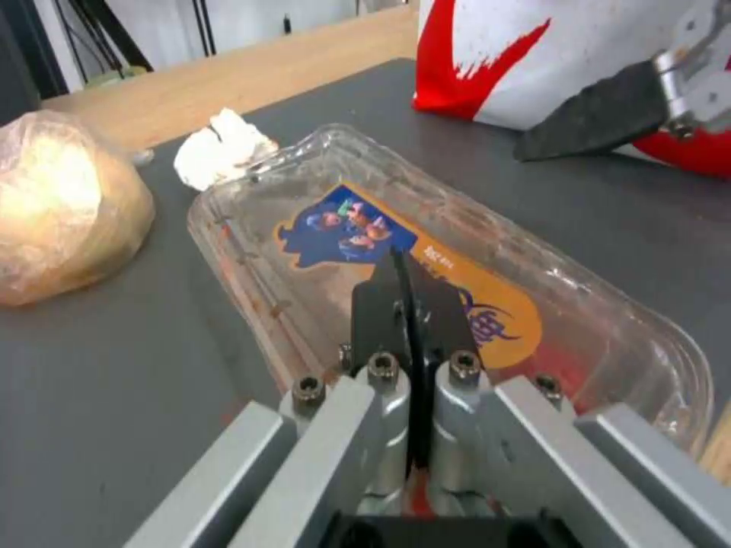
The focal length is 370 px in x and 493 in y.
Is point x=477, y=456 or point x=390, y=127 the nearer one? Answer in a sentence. Of point x=390, y=127 and point x=477, y=456, the one nearer the lens is point x=477, y=456.
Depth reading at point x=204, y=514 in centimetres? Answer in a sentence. The distance between the lens and point x=204, y=514 is 6 centimetres.
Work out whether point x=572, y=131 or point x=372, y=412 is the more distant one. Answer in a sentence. Between point x=572, y=131 and point x=372, y=412, the greater distance from the camera belongs to point x=572, y=131.
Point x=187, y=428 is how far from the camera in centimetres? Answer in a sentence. Point x=187, y=428 appears at a camera distance of 15 centimetres.
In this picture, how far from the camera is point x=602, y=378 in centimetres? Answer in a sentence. From the lens, point x=602, y=378 is about 16 centimetres away.
